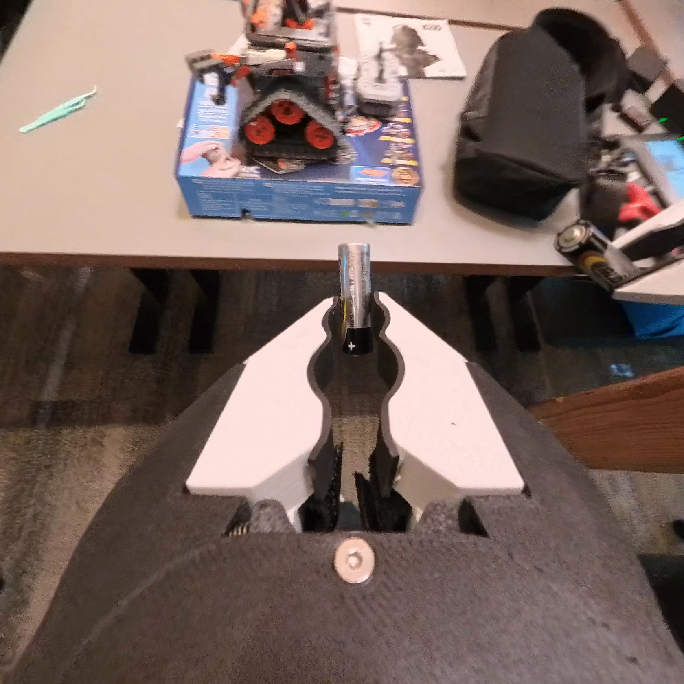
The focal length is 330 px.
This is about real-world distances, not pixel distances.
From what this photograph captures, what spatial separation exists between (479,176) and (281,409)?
0.489 m

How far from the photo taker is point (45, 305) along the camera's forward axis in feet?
3.895

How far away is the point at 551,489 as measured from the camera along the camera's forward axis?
0.062 meters

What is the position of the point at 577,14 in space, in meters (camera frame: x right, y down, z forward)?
(0.440, -0.610, 0.572)

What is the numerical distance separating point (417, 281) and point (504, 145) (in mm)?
900

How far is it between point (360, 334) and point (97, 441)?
122.6 cm

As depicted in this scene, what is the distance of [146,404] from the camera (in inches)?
43.47

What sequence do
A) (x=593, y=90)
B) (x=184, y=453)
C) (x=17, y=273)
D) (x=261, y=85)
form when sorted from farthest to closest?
(x=17, y=273) → (x=593, y=90) → (x=261, y=85) → (x=184, y=453)

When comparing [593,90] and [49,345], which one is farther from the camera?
[49,345]

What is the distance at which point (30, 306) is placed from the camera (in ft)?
3.885

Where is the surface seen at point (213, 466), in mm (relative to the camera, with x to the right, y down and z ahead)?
(-26, 25, 69)

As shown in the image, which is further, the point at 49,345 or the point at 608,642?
the point at 49,345

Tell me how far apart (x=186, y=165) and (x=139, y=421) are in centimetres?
93.2

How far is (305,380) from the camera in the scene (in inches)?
3.52

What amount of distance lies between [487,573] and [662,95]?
93.3cm

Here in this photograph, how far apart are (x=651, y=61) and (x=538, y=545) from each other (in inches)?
39.78

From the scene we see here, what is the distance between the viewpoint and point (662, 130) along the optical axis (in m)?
0.589

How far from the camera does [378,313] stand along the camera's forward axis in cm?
12.0

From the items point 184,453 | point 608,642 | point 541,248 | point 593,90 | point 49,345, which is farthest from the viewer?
point 49,345

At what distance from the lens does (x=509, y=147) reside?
0.422 metres

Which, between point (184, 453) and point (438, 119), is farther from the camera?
point (438, 119)

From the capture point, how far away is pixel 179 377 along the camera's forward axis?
1137 mm

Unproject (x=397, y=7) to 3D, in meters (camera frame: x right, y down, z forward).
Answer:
(0.119, -0.701, 0.662)
